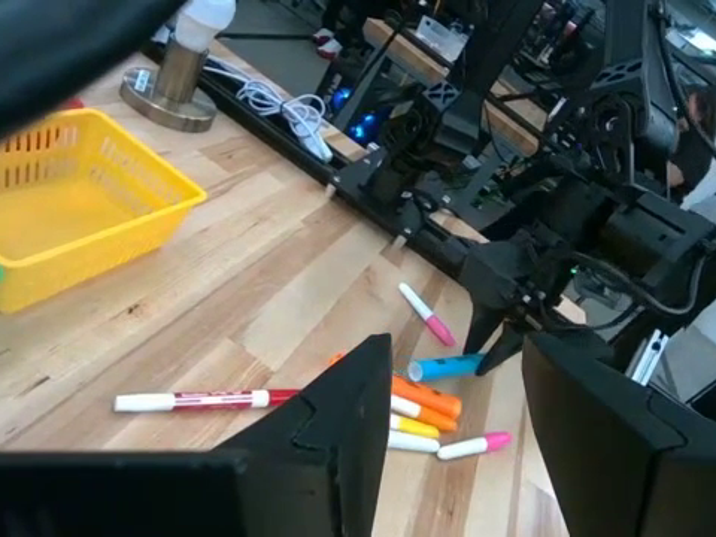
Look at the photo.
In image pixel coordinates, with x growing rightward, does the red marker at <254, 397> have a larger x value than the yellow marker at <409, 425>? No
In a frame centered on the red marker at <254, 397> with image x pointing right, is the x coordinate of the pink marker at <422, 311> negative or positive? Positive
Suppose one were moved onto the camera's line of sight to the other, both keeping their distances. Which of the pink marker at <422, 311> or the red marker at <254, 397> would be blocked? The pink marker
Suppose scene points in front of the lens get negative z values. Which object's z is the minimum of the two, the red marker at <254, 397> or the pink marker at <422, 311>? The pink marker
